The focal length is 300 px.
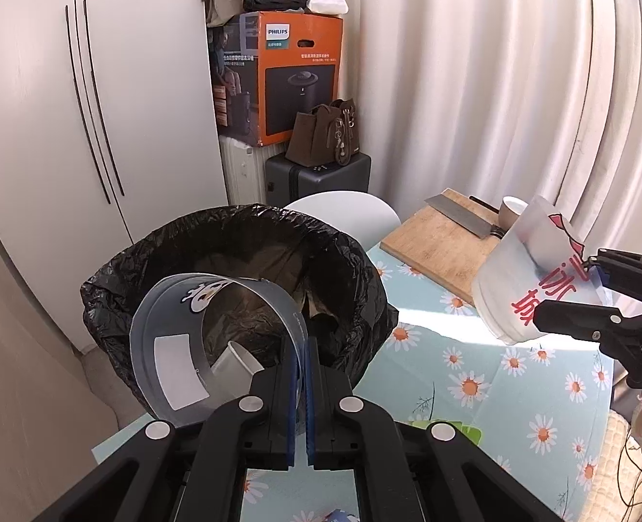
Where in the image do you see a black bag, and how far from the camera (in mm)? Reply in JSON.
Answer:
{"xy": [347, 267], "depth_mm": 278}

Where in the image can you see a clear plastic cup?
[183,339]

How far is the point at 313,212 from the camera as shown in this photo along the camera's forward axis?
566mm

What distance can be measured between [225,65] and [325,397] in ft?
4.012

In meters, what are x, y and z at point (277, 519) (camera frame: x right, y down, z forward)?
(-0.040, 0.275, 0.226)

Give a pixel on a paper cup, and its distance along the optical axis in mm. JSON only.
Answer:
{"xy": [234, 364], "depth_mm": 275}

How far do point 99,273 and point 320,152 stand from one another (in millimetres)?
937

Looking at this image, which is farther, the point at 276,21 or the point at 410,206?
the point at 410,206

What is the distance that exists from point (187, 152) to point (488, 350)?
3.946 feet

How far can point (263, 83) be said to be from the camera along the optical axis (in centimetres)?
88.9

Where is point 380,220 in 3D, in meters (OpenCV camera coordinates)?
(0.128, -0.087, 0.624)

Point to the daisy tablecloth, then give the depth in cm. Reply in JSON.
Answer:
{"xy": [483, 393], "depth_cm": 34.8}

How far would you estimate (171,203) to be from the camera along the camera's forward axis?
1.134m

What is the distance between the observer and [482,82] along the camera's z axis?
766mm

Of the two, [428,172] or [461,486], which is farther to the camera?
[428,172]

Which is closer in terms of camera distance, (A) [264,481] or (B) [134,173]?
(A) [264,481]

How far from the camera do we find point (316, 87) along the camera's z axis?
1.067 meters

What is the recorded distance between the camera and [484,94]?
783 millimetres

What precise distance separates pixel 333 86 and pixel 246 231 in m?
1.082

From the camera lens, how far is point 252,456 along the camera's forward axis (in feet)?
0.200

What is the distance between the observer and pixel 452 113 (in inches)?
36.17
